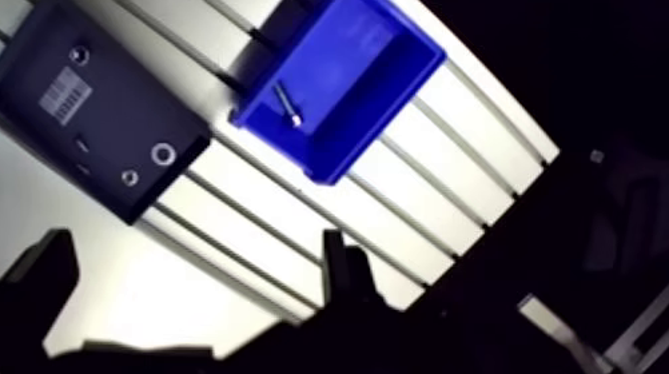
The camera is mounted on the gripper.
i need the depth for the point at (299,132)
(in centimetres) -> 48.9 centimeters
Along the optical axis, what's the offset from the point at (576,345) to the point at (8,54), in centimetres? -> -166.3 centimeters
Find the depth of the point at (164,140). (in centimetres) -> 47.2 centimeters
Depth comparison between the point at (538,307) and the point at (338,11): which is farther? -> The point at (538,307)
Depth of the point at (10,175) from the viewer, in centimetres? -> 45.6 centimeters
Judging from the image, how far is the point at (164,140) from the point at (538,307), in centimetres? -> 185.9 centimeters
